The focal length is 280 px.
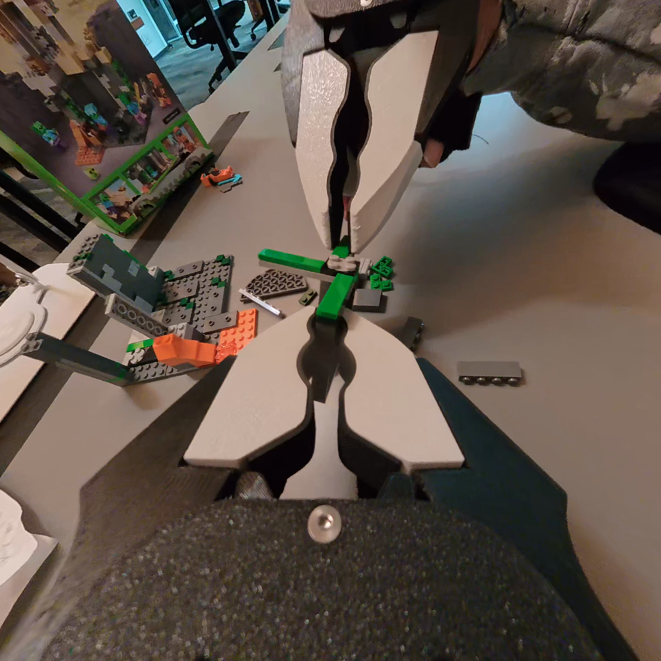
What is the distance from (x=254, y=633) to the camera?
0.124ft

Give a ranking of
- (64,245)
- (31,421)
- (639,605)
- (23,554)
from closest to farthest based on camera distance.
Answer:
(639,605)
(23,554)
(31,421)
(64,245)

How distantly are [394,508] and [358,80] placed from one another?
0.583 ft

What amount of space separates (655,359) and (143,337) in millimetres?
367

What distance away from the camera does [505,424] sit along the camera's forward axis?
15.5cm

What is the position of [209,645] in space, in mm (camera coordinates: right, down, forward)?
(-16, 42, 37)

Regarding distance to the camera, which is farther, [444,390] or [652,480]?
[652,480]

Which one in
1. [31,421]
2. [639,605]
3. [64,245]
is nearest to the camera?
[639,605]

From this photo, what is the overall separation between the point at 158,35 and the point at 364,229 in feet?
22.926

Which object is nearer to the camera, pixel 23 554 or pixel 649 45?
pixel 649 45

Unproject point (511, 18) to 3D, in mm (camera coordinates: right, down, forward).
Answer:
(100, -171, 155)

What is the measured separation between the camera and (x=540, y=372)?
163 millimetres

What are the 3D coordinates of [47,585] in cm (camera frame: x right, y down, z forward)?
(-17.9, 16.2, 17.6)

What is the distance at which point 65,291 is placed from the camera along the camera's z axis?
1.139ft

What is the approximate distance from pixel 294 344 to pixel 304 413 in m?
0.031

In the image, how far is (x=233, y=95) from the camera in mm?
574

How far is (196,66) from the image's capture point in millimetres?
3637

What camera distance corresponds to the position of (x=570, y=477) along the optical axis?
0.447 feet

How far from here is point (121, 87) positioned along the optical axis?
0.335 m

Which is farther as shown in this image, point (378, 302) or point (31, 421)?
point (31, 421)

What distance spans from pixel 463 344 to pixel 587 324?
71 millimetres

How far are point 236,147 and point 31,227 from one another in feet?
5.565

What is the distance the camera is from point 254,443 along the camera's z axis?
6.6cm
